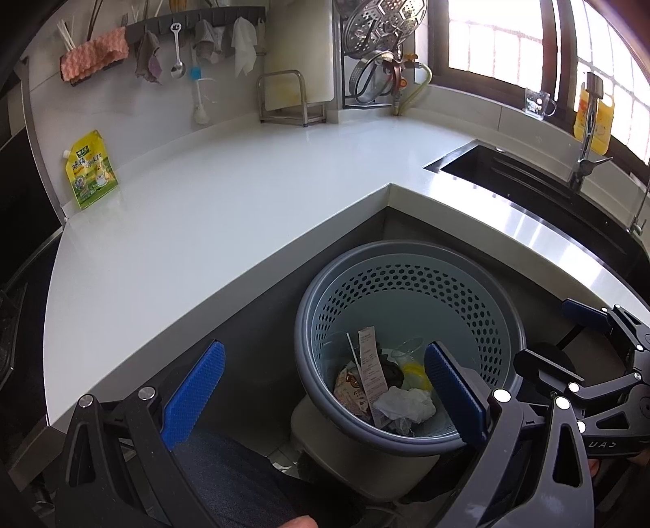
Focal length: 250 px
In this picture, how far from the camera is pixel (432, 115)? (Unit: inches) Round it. Around 26 inches.
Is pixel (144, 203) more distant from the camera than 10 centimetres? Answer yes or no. Yes.
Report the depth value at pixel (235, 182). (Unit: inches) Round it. Around 13 inches.
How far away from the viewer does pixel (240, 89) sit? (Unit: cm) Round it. Around 58 centimetres.
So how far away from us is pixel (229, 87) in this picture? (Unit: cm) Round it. Around 55 centimetres.
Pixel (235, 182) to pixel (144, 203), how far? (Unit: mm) Around 170 millimetres.
